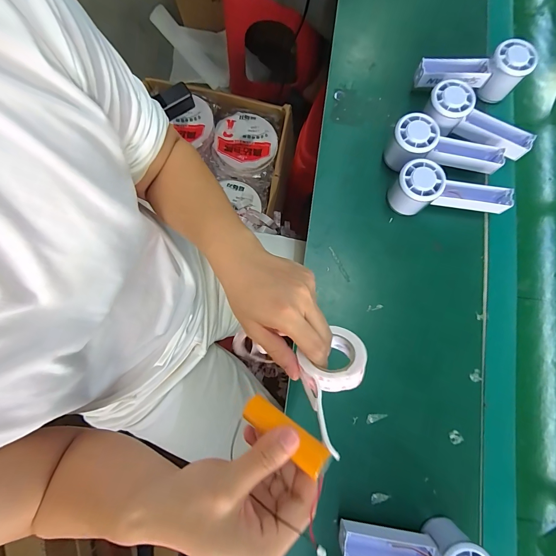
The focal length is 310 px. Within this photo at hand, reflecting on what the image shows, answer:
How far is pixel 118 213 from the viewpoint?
0.267 m

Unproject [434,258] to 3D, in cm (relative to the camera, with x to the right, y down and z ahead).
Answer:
(22.0, -2.8, 43.2)

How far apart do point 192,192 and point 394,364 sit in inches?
13.24

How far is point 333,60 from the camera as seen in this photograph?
1.700ft

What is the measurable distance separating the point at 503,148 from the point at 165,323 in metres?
0.512

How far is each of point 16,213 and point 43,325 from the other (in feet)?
0.310

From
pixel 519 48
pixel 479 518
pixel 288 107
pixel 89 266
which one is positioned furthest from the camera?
pixel 288 107

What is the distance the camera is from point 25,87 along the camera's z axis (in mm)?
190

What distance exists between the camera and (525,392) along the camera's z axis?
41.7 centimetres

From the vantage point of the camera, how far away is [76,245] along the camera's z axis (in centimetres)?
24.2

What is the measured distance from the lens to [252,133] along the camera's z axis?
0.937m

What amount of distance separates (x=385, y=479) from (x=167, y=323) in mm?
335

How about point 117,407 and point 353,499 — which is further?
point 117,407

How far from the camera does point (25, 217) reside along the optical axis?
0.204 metres

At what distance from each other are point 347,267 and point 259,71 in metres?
1.380

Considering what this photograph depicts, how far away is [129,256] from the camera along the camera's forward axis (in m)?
0.299

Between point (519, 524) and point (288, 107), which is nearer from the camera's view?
point (519, 524)

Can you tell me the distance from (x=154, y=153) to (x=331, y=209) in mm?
245

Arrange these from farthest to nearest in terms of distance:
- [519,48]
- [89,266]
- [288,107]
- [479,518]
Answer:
[288,107] > [519,48] > [479,518] > [89,266]

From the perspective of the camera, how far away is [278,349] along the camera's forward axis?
0.892 feet

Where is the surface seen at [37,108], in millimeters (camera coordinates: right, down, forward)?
(-153, -107, 195)

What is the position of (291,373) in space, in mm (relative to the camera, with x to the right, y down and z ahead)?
(11, 84, 271)
